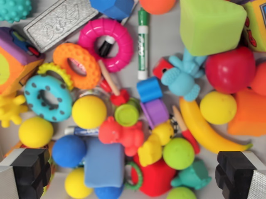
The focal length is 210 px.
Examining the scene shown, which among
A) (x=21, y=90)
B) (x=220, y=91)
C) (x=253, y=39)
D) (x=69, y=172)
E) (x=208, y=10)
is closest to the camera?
(x=208, y=10)

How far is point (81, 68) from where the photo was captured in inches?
15.63

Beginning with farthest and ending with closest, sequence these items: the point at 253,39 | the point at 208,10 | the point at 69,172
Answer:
the point at 69,172 → the point at 253,39 → the point at 208,10

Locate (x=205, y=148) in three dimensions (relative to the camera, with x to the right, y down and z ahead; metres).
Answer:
(0.140, 0.097, 0.423)

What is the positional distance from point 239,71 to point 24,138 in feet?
1.275

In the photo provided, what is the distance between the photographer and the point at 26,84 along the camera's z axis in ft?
1.253

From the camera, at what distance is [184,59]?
1.202 feet

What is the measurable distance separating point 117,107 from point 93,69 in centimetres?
9.0

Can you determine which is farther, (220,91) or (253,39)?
(220,91)

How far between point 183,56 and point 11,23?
30.9 cm

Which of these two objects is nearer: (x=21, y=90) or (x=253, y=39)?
(x=253, y=39)

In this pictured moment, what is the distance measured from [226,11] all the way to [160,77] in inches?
5.62

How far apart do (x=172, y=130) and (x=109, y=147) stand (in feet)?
0.434

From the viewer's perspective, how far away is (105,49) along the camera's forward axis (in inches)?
14.68

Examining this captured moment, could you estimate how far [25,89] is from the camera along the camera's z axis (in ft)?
1.260

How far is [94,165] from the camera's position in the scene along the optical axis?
41.1 cm

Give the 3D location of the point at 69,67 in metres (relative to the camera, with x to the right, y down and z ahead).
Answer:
(-0.122, -0.059, 0.386)

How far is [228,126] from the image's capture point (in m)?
0.425

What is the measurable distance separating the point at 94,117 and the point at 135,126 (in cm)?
8.7

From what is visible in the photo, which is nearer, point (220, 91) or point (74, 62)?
point (220, 91)

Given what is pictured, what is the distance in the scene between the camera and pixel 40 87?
37.0 centimetres

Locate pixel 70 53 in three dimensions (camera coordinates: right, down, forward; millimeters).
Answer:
(-105, -75, 341)

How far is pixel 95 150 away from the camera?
1.394ft
